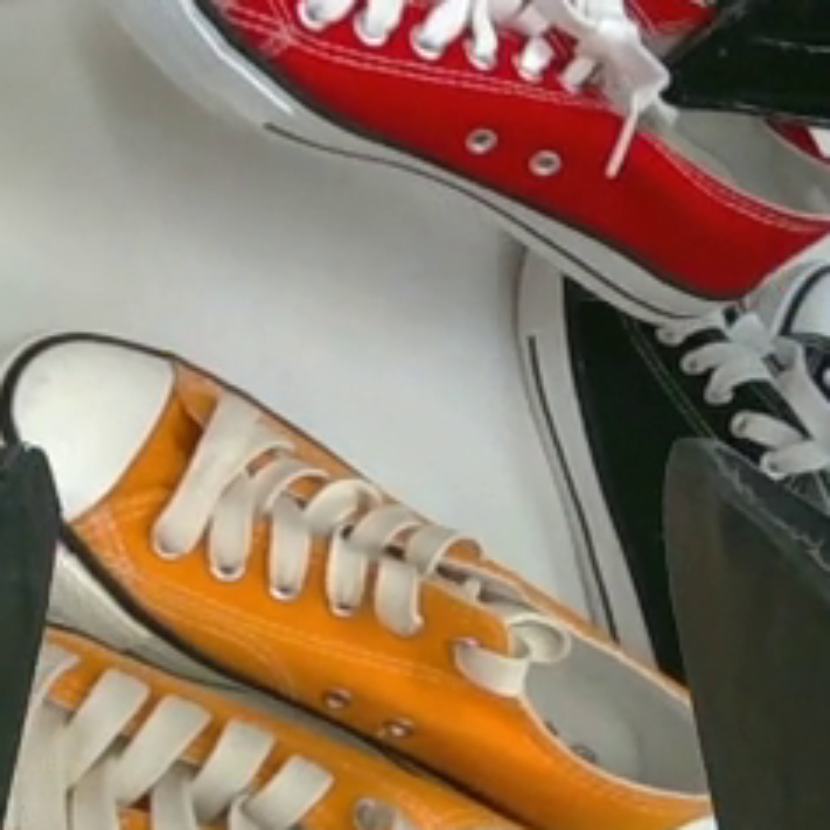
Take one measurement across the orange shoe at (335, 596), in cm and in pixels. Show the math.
Actual size ≈ 6.2 cm
Edges: (285, 698), (387, 494)
Apparent size = √((387 − 285)² + (698 − 494)²) = 228 px
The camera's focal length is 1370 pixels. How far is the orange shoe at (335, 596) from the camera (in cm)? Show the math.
Depth = focal length × actual size ÷ apparent size = 1370 × 6.2 ÷ 228 = 37.3 cm
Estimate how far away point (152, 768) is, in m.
0.322
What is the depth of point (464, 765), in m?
0.379
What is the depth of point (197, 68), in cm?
34.4
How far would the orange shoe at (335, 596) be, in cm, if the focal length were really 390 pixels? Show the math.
Depth = focal length × actual size ÷ apparent size = 390 × 6.2 ÷ 228 = 10.6 cm
